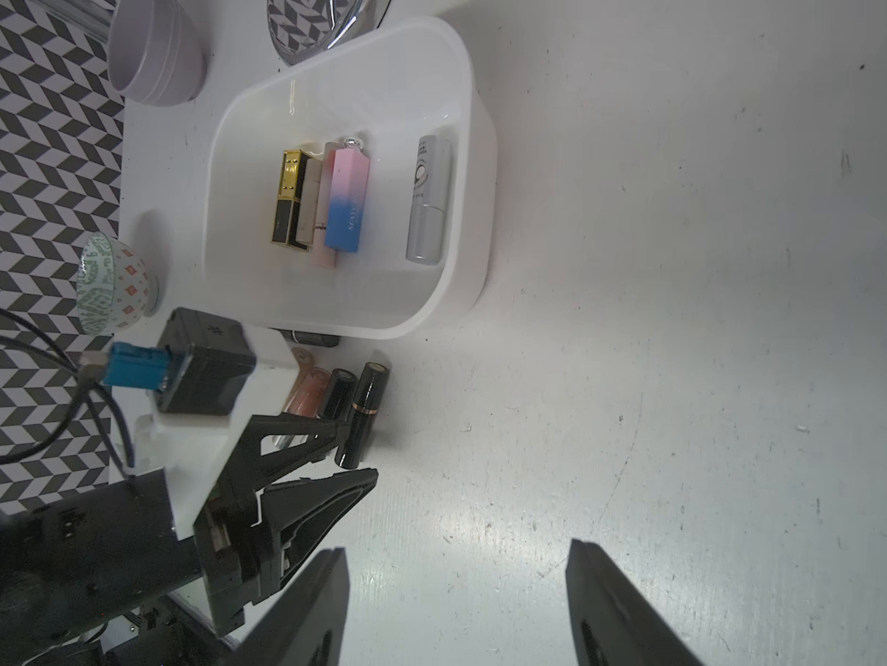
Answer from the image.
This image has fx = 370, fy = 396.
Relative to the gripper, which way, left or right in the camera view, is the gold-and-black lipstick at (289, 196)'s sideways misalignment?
Left.
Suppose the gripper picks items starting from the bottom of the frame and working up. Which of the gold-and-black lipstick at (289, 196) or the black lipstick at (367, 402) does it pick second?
The gold-and-black lipstick.
